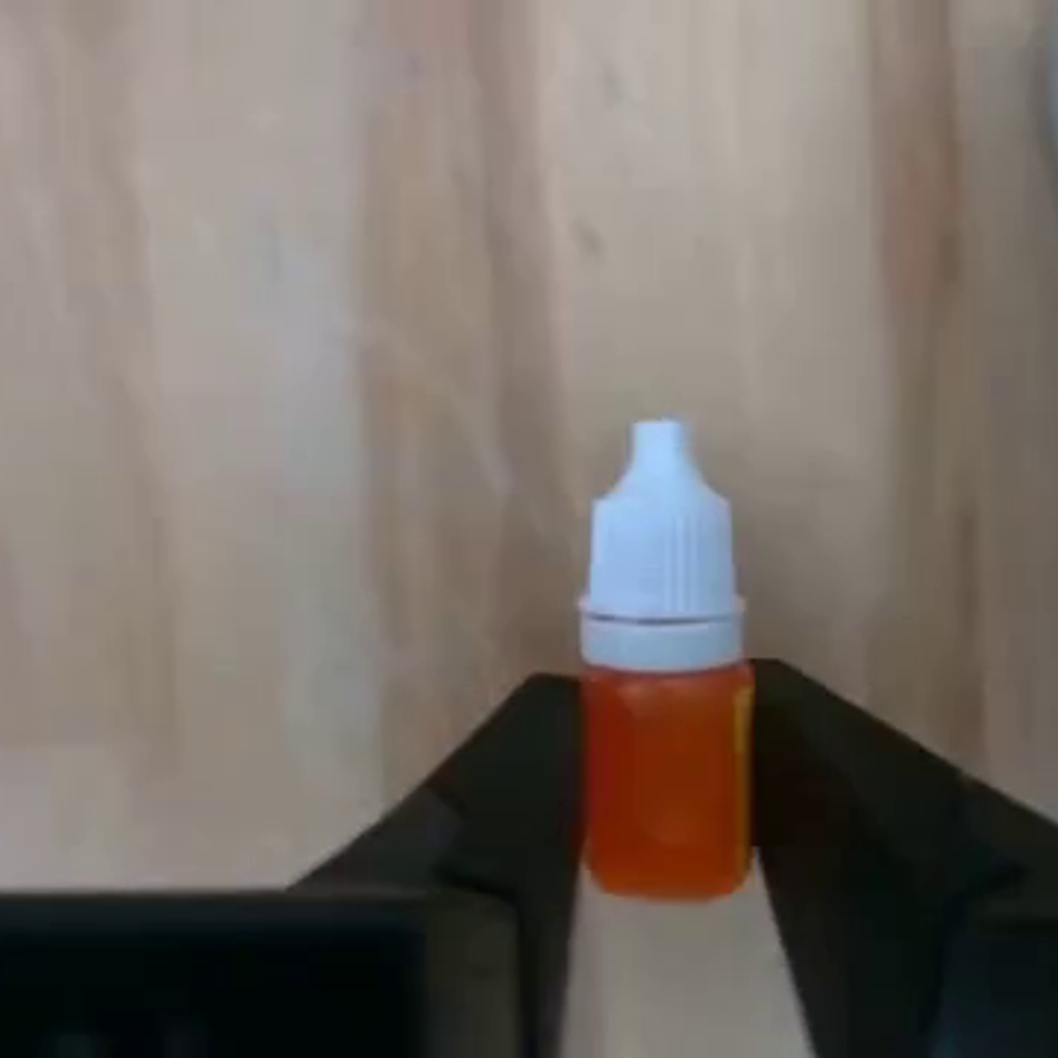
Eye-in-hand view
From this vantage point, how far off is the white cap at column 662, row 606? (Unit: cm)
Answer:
~9.4 centimetres
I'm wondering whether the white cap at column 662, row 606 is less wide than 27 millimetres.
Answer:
yep
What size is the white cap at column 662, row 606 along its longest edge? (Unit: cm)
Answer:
~2.6 centimetres
